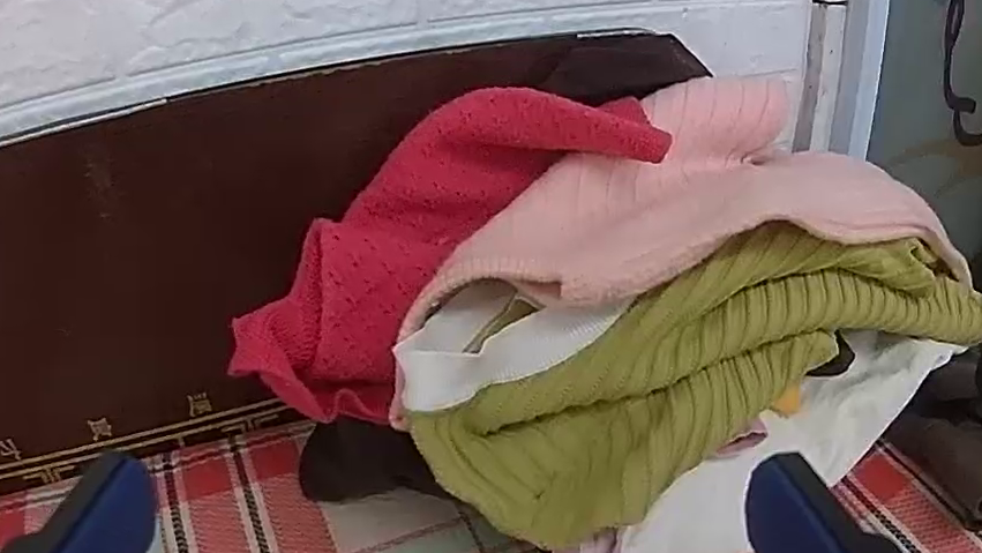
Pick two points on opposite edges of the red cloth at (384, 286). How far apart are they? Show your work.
True size ≈ 25.1 cm
Edges: (275, 391), (577, 104)
Apparent size = √((577 - 275)² + (391 - 104)²) = 417 px
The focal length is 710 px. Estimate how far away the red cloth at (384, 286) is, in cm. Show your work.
Distance = focal length · true size / apparent size = 710 · 25.1 / 417 = 42.7 cm
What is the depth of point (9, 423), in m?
0.42
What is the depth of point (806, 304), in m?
0.38
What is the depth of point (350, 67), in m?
0.41
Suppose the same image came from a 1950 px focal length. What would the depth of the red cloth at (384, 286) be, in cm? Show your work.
Distance = focal length · true size / apparent size = 1950 · 25.1 / 417 = 117.4 cm
